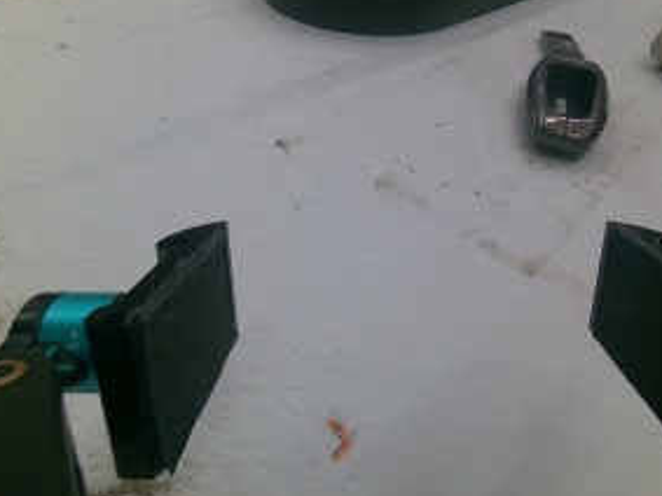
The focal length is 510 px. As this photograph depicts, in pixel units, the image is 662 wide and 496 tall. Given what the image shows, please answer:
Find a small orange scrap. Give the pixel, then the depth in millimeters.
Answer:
[342,436], 134 millimeters

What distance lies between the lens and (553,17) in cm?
36.8

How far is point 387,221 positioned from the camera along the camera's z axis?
19.5 cm

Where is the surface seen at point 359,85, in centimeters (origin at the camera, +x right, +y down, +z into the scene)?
(1.6, -8.7, 27.3)

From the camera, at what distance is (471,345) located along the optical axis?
155 mm

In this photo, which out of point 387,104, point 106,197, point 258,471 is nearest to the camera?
point 258,471

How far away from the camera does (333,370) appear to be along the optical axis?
0.148 metres

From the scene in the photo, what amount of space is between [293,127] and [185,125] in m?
0.049

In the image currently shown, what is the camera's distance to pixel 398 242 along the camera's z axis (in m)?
0.187

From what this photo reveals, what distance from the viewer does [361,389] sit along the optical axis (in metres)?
0.144

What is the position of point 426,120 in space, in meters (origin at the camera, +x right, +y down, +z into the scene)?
(0.048, -0.063, 0.250)

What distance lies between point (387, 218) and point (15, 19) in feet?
0.876

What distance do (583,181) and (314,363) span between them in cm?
15.1

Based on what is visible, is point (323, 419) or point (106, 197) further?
point (106, 197)

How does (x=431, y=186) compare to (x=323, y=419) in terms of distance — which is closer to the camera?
(x=323, y=419)

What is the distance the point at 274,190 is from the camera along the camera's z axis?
0.677 ft

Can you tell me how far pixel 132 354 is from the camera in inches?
2.75

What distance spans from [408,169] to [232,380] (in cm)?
12.0
